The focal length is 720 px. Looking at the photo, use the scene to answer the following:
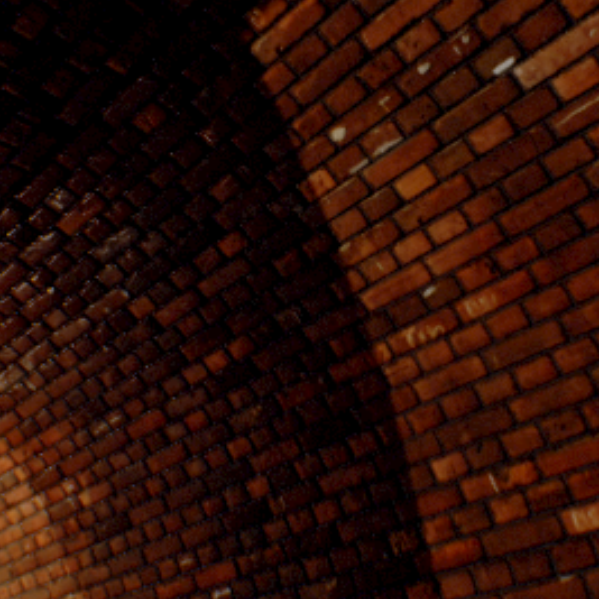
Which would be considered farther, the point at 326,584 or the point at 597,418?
the point at 326,584

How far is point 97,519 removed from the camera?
4050 millimetres

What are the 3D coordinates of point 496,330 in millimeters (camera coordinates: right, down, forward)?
(676, 93, 2425)

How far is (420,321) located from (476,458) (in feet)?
1.67

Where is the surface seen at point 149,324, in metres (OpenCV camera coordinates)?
(-0.64, 0.08, 3.26)

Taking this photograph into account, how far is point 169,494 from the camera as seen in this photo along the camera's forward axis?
12.0ft

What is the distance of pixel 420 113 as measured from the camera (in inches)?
86.9

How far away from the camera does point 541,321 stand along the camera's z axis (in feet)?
7.62

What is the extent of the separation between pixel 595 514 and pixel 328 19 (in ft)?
5.78

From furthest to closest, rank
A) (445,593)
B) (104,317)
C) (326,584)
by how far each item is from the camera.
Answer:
(104,317), (326,584), (445,593)

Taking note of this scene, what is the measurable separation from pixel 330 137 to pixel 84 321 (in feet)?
5.31

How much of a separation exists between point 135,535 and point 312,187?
222cm

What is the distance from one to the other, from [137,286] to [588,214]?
1883mm

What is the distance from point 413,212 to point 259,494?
1.53m

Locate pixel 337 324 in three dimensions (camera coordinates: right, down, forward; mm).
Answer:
(157, 75, 2778)

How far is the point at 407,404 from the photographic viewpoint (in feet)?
8.94

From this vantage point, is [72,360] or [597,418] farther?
[72,360]

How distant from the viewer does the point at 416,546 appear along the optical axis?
9.18ft

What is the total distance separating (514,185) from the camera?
2198 mm

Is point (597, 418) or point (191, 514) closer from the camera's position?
point (597, 418)

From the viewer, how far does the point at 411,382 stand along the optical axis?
268 centimetres

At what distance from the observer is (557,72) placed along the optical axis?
197cm

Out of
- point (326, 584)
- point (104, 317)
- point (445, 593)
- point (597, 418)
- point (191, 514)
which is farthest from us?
point (191, 514)
